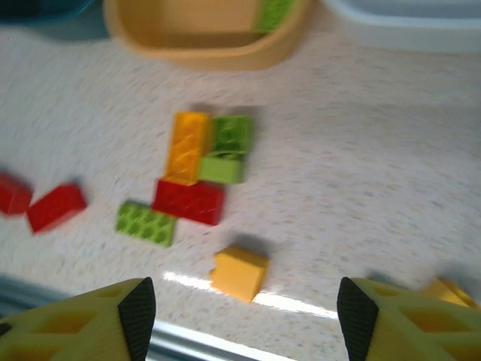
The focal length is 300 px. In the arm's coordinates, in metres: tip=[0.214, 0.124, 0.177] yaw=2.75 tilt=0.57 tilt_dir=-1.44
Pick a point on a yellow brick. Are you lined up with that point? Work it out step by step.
Yellow brick: at (237, 274)
Spot straight below the gripper: (305, 228)
Error right in the image ≈ -0.051 m
Error up in the image ≈ -0.036 m
Image right, in the arm's axes = (cos(yaw), sin(yaw)) = (cos(2.75), sin(2.75)) = (-0.924, 0.382)
Image up, in the arm's axes = (-sin(yaw), cos(yaw)) = (-0.382, -0.924)
Move = error right * image right + error up * image up = -0.051 * (-0.924, 0.382) + (-0.036) * (-0.382, -0.924) = (0.061, 0.014) m
New position = tip + move = (0.214, 0.124) + (0.061, 0.014) = (0.275, 0.138) m
Distance to move = sqrt(0.061^2 + 0.014^2) = 0.063 m
Lined up (within 0.02 m)? 0.063 >= 0.02, so no
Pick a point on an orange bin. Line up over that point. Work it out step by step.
Orange bin: at (198, 34)
Spot straight below the gripper: (305, 228)
Error right in the image ≈ -0.098 m
Error up in the image ≈ 0.183 m
Image right, in the arm's axes = (cos(yaw), sin(yaw)) = (cos(2.75), sin(2.75)) = (-0.924, 0.382)
Image up, in the arm's axes = (-sin(yaw), cos(yaw)) = (-0.382, -0.924)
Move = error right * image right + error up * image up = -0.098 * (-0.924, 0.382) + 0.183 * (-0.382, -0.924) = (0.021, -0.207) m
New position = tip + move = (0.214, 0.124) + (0.021, -0.207) = (0.235, -0.083) m
Distance to move = sqrt(0.021^2 + (-0.207)^2) = 0.208 m
Lined up before moving (within 0.02 m)? 0.208 >= 0.02, so no
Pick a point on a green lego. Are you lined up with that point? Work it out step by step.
Green lego: at (139, 222)
Spot straight below the gripper: (305, 228)
Error right in the image ≈ -0.161 m
Error up in the image ≈ 0.002 m
Image right, in the arm's axes = (cos(yaw), sin(yaw)) = (cos(2.75), sin(2.75)) = (-0.924, 0.382)
Image up, in the arm's axes = (-sin(yaw), cos(yaw)) = (-0.382, -0.924)
Move = error right * image right + error up * image up = -0.161 * (-0.924, 0.382) + 0.002 * (-0.382, -0.924) = (0.148, -0.063) m
New position = tip + move = (0.214, 0.124) + (0.148, -0.063) = (0.362, 0.061) m
Distance to move = sqrt(0.148^2 + (-0.063)^2) = 0.161 m
Lined up (within 0.02 m)? 0.161 >= 0.02, so no
